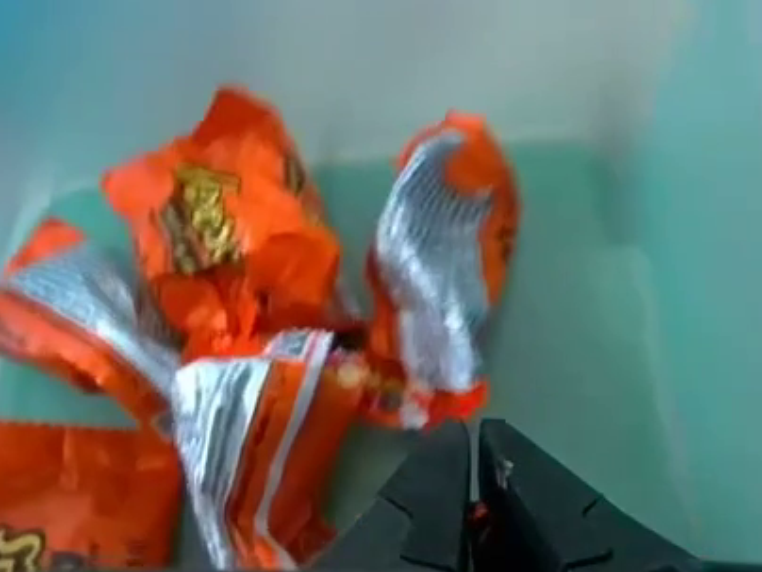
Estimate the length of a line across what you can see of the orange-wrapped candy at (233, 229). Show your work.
Actual span ≈ 4.3 cm
Edge pixels: (143, 271), (316, 191)
Apparent span = √((316 - 143)² + (271 - 191)²) = 191 px
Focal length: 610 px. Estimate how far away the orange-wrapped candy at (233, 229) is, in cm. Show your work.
Depth = focal length × actual span / apparent span = 610 × 4.3 / 191 = 13.7 cm
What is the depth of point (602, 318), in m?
0.150
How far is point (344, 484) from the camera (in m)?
0.141
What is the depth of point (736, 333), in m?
0.145
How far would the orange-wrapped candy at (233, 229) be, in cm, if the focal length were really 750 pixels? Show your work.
Depth = focal length × actual span / apparent span = 750 × 4.3 / 191 = 16.9 cm
